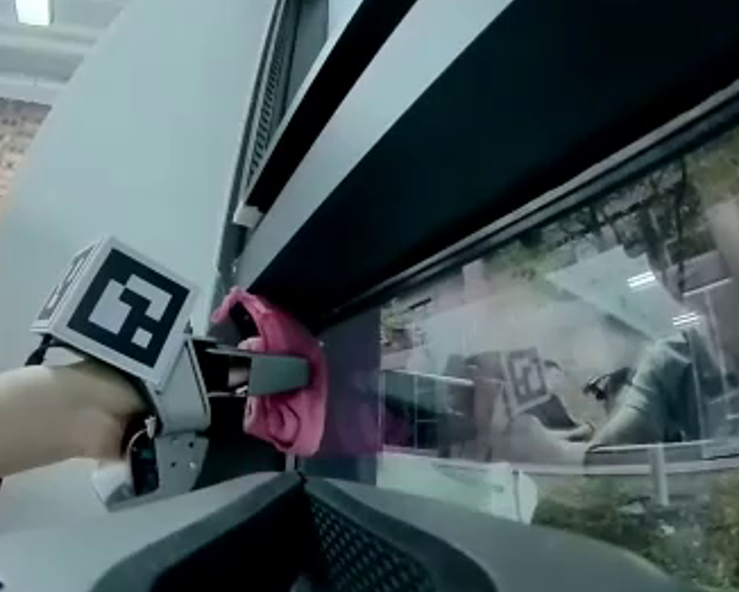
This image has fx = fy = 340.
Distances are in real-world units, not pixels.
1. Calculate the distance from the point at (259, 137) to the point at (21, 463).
14.8 in
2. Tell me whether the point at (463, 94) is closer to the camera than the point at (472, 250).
Yes
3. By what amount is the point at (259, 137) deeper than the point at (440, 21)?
10.2 in
